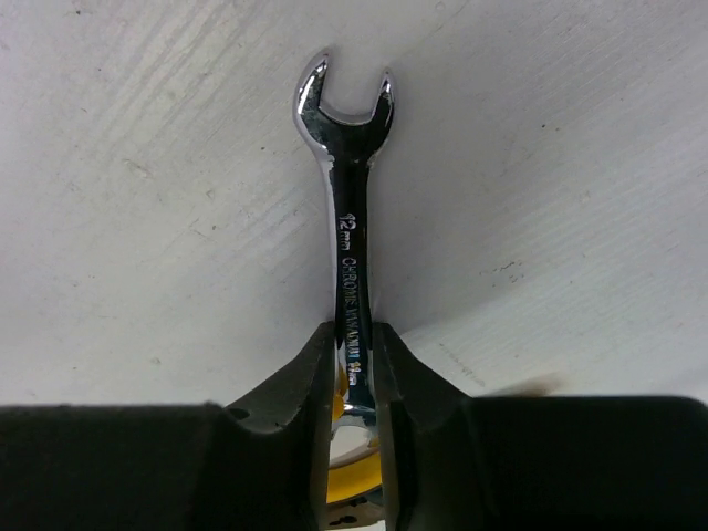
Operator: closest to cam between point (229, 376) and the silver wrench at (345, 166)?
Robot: silver wrench at (345, 166)
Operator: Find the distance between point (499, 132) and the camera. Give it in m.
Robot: 0.108
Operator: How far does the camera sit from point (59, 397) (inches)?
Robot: 6.8
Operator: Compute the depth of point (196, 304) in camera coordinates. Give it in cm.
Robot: 14.3
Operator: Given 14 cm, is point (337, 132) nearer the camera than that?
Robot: yes
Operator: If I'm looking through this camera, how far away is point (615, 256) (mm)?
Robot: 128
